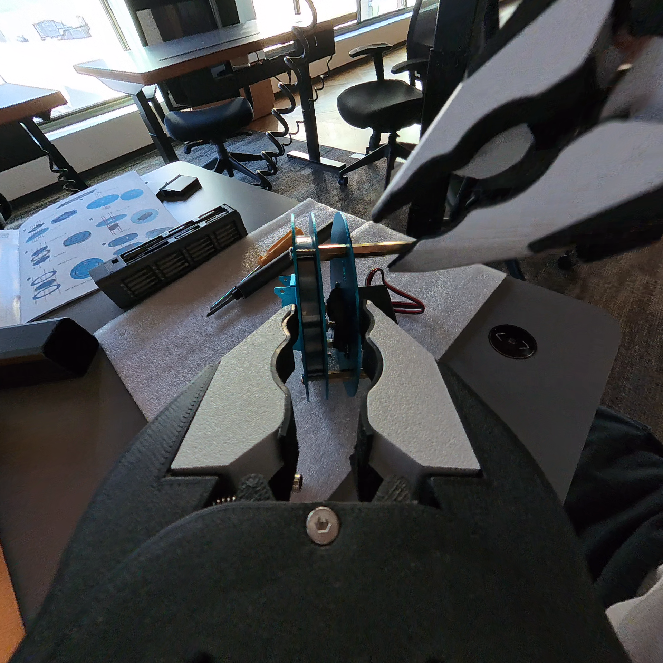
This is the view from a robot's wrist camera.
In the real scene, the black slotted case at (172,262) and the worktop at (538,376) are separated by 37cm, point to point.
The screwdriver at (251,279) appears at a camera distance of 29cm.
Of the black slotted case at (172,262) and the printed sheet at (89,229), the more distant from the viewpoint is the printed sheet.
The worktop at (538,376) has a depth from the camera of 21cm.
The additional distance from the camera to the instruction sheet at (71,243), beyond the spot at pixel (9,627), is 25cm.
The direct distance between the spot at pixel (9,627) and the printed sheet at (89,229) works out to 44cm.
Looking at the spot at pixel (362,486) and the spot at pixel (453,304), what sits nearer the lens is the spot at pixel (362,486).
